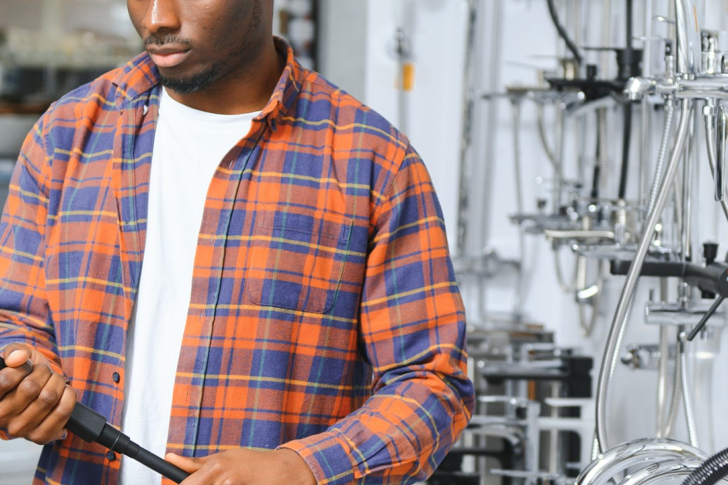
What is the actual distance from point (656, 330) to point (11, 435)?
50.7 inches

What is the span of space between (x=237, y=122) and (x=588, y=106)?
3.81 ft

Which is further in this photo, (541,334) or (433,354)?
(541,334)

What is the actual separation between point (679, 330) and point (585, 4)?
126 centimetres

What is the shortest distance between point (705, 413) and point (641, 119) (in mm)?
639

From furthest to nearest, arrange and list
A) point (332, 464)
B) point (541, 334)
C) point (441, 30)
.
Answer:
point (441, 30)
point (541, 334)
point (332, 464)

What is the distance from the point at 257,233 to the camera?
127 cm

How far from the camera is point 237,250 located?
4.16 feet

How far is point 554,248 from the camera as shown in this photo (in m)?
2.40

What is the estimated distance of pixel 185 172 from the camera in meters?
1.33

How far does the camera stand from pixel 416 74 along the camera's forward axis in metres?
3.23

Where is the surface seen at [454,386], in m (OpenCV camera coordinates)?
(0.09, 0.15, 1.27)

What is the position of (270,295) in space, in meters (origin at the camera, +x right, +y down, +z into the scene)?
(-0.09, 0.05, 1.26)

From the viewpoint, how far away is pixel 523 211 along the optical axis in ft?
10.4

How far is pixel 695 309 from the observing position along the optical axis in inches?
69.4

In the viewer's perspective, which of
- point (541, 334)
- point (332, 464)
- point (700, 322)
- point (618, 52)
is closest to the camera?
point (332, 464)

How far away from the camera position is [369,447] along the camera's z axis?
1.18m

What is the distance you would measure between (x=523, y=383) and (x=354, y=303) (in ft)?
3.84

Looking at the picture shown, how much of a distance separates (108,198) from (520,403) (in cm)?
115

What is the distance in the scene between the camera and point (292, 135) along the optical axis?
4.33 ft

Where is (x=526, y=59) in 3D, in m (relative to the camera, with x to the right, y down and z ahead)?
(0.41, -0.46, 3.17)

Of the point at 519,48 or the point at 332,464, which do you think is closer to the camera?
the point at 332,464

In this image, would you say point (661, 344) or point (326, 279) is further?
point (661, 344)
